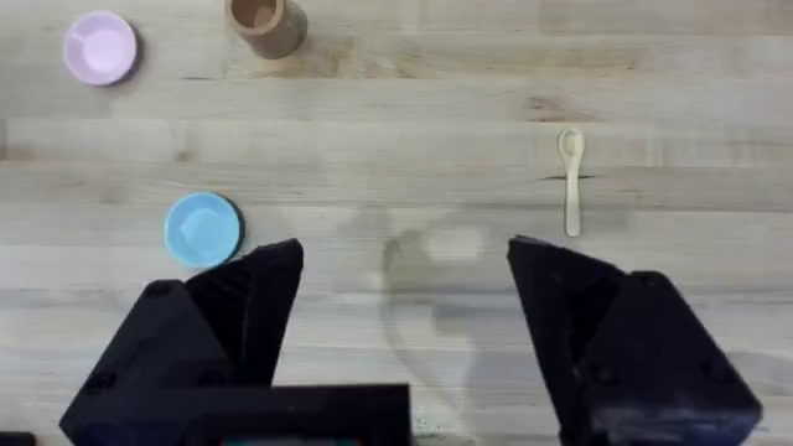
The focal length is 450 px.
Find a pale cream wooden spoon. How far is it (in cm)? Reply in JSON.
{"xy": [571, 136], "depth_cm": 46.8}
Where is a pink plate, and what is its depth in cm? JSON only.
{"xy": [100, 45], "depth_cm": 48.6}
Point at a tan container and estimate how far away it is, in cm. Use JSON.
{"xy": [268, 22], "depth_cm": 45.8}
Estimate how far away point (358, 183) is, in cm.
47.4
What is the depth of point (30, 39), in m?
0.49
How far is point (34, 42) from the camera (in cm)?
49.5
